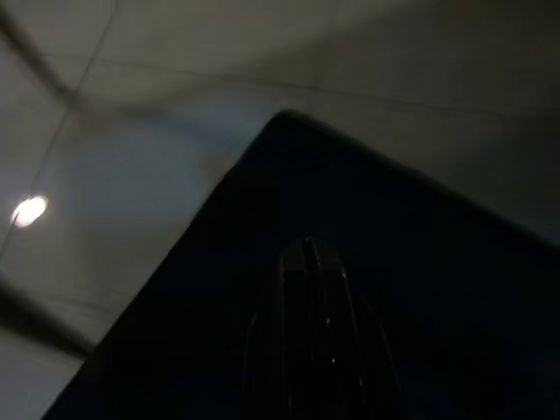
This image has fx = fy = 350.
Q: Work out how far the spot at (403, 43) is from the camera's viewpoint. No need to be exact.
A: 86 centimetres
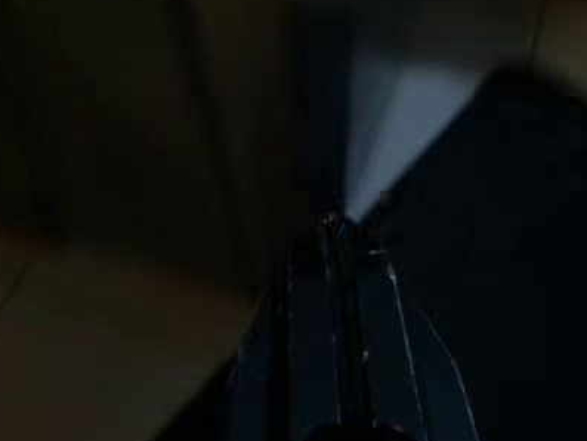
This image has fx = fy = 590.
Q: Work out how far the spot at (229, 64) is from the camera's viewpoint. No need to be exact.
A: 36 centimetres
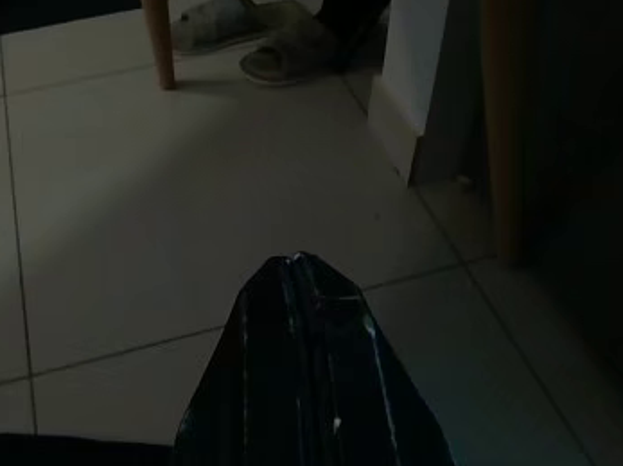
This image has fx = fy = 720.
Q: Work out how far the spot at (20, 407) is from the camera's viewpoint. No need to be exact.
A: 85 centimetres
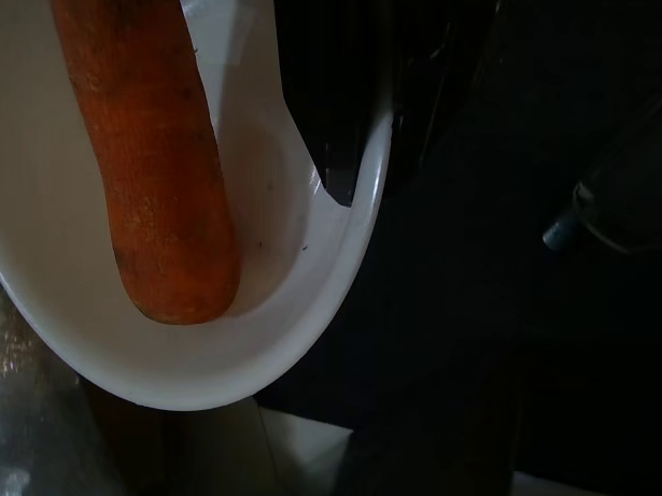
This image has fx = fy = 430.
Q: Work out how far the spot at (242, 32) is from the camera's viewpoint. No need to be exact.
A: 13 centimetres
